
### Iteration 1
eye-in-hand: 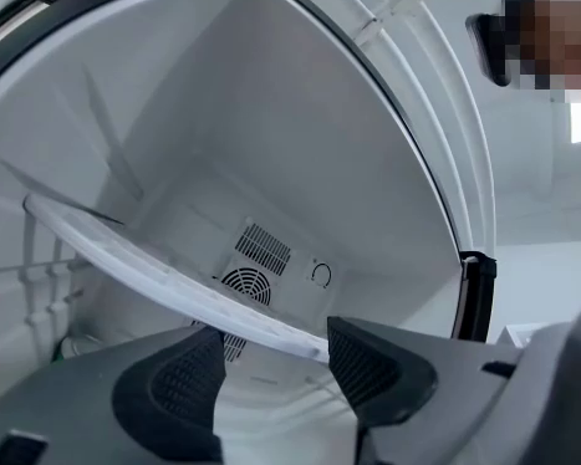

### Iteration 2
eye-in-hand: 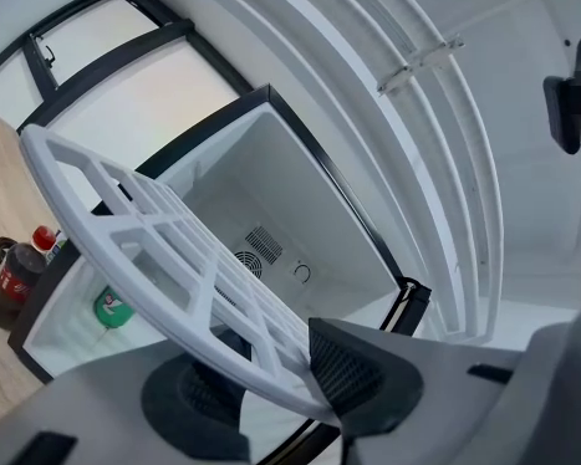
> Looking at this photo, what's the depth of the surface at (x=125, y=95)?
588mm or so.
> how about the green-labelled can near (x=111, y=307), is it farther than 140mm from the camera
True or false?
true
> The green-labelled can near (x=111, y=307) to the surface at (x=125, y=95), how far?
It comes to 1039mm.
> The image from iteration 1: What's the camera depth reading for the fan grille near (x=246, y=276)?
About 244mm from the camera.
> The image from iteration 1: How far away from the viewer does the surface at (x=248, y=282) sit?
I'd estimate 243mm.
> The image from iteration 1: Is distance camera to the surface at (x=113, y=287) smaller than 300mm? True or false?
true
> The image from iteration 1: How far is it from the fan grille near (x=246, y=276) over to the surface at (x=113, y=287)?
Best guess: 164mm.
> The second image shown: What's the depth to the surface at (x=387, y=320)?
Roughly 299mm.
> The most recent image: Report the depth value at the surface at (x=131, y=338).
242mm from the camera.
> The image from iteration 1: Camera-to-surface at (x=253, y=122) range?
I'd estimate 143mm.
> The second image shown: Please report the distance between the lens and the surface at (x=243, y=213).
It's 386mm away.
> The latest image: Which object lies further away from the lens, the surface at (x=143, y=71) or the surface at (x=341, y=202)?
The surface at (x=143, y=71).
